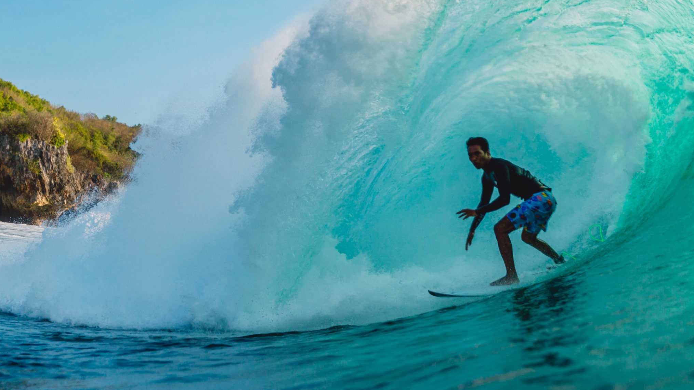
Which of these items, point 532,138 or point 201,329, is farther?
point 532,138

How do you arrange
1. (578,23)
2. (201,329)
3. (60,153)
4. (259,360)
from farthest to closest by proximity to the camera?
(60,153) > (578,23) > (201,329) > (259,360)

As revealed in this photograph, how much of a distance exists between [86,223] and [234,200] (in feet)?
12.5

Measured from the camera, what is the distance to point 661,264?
462 centimetres

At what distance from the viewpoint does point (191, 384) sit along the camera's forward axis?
4.19 m

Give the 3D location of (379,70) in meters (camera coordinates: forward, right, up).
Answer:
(7.26, 0.39, 1.42)

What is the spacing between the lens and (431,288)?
6.48 metres

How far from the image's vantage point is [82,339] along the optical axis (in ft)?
20.4

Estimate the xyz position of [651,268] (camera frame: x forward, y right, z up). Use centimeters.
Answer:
(462, 228, -56)

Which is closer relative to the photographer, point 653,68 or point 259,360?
point 259,360

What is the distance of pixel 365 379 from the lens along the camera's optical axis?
3.61 metres

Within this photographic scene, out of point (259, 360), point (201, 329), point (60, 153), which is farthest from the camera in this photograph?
point (60, 153)

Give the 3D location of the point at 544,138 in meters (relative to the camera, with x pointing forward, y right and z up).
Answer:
(8.00, 2.55, 0.72)

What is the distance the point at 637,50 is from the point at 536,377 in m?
6.37

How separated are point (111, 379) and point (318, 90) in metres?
3.73

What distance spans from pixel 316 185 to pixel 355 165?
0.56 meters

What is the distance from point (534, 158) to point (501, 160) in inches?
81.0

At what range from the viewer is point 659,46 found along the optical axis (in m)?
7.62

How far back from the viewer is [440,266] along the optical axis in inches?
290

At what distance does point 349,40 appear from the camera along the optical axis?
7192 millimetres

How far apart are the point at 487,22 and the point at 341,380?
224 inches

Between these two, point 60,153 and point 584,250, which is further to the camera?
point 60,153

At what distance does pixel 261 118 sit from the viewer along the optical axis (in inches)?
294
